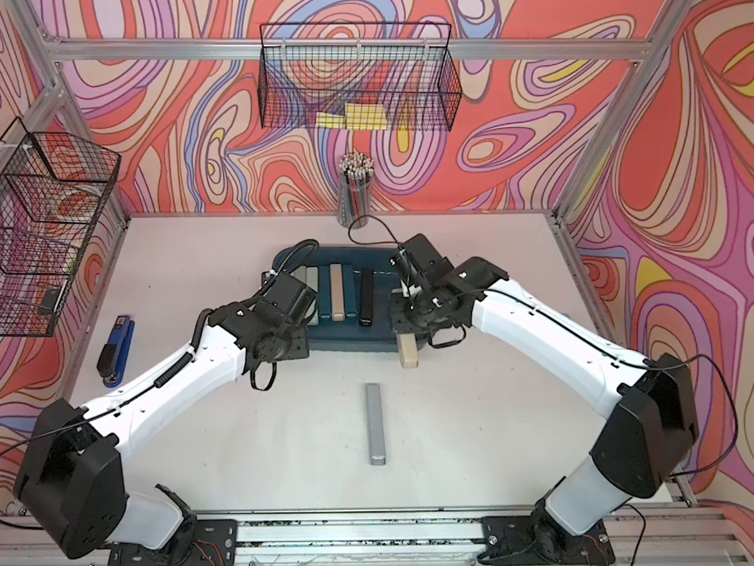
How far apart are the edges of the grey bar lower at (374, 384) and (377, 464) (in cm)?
14.1
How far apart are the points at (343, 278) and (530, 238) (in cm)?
51.4
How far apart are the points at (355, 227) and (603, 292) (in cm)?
61.4
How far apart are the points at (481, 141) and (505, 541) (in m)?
0.829
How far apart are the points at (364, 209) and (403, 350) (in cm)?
45.8
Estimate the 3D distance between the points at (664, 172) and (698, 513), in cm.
61.0
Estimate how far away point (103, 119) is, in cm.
103.0
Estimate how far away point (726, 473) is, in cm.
76.6
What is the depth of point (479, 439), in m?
0.868
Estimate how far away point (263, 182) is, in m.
1.186
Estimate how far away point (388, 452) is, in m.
0.843
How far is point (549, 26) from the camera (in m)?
0.911
